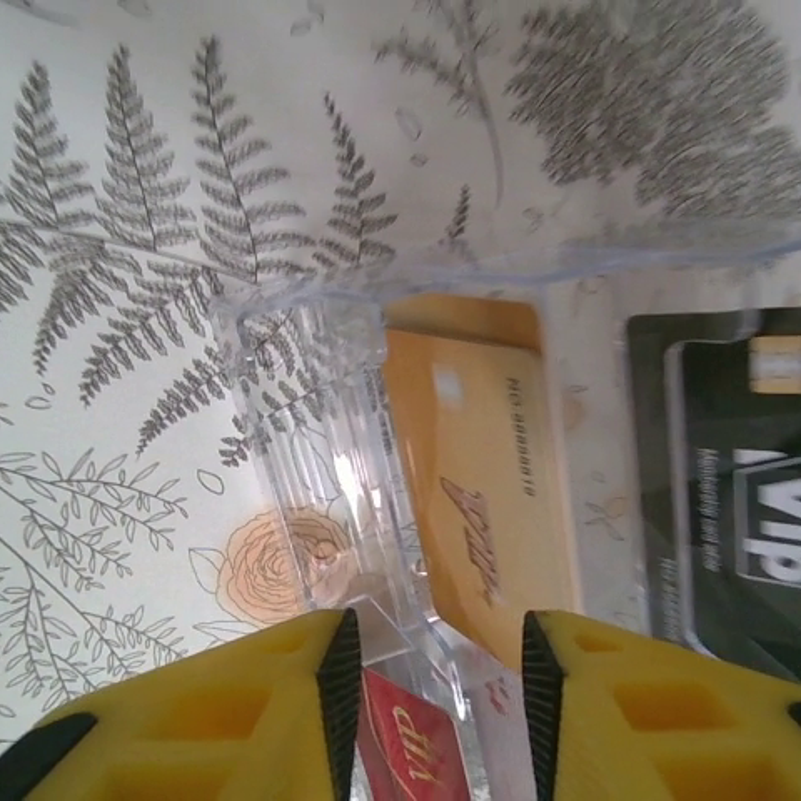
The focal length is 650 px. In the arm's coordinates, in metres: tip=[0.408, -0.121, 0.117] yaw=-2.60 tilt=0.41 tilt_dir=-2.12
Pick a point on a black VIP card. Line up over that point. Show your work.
Black VIP card: pixel (796, 441)
Where the gripper would land: (309, 437)
Gap right in the image ≈ 0.074 m
Gap up in the image ≈ 0.017 m
Image right, in the arm's axes = (cos(yaw), sin(yaw)) = (cos(-2.60), sin(-2.60)) = (-0.857, -0.516)
Image up, in the arm's axes = (-sin(yaw), cos(yaw)) = (0.516, -0.857)
Move = gap right * image right + gap up * image up = 0.074 * (-0.857, -0.516) + 0.017 * (0.516, -0.857) = (-0.055, -0.053) m
Target = tip + move = (0.408, -0.121) + (-0.055, -0.053) = (0.353, -0.174) m
Length of the move = sqrt((-0.055)^2 + (-0.053)^2) = 0.076 m
Already lined up (within 0.02 m)? 0.076 >= 0.02, so no
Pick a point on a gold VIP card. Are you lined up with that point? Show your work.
Gold VIP card: pixel (466, 399)
Where the gripper would land: (309, 437)
Gap right in the image ≈ 0.023 m
Gap up in the image ≈ 0.022 m
Image right, in the arm's axes = (cos(yaw), sin(yaw)) = (cos(-2.60), sin(-2.60)) = (-0.857, -0.516)
Image up, in the arm's axes = (-sin(yaw), cos(yaw)) = (0.516, -0.857)
Move = gap right * image right + gap up * image up = 0.023 * (-0.857, -0.516) + 0.022 * (0.516, -0.857) = (-0.008, -0.031) m
Target = tip + move = (0.408, -0.121) + (-0.008, -0.031) = (0.400, -0.152) m
Length of the move = sqrt((-0.008)^2 + (-0.031)^2) = 0.032 m
Lined up (within 0.02 m)? 0.032 >= 0.02, so no
